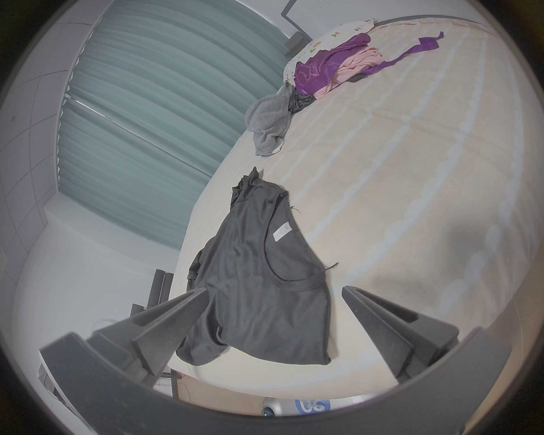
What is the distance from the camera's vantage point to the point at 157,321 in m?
0.045

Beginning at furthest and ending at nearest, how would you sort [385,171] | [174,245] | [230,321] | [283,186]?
[174,245], [283,186], [230,321], [385,171]

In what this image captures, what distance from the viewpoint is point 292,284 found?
17.1 cm

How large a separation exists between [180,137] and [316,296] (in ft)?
5.835

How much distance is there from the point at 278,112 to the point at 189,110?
4.315ft

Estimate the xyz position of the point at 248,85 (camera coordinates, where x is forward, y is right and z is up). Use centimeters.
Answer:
(109.5, -22.5, 126.7)

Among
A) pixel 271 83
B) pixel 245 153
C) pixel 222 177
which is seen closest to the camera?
pixel 245 153

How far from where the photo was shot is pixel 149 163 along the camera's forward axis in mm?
1344

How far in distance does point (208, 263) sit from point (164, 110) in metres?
1.625

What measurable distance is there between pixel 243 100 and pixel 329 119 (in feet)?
4.484

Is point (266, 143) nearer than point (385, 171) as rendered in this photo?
No

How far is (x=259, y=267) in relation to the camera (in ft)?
0.769

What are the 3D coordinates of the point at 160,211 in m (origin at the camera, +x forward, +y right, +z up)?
(1.785, -1.581, 0.087)

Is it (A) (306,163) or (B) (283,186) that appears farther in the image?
(B) (283,186)

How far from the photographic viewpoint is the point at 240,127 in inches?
53.40

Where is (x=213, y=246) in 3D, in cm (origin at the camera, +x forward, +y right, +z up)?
(42.3, -17.7, -8.8)

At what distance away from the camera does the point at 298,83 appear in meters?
0.362

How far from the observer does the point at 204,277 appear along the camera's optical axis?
0.400 m

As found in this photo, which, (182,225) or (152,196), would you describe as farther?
(182,225)

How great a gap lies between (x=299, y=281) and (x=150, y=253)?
2.758 meters

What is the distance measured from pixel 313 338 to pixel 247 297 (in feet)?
0.426

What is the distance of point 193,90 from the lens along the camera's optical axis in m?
1.014

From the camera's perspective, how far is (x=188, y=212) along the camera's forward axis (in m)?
1.898
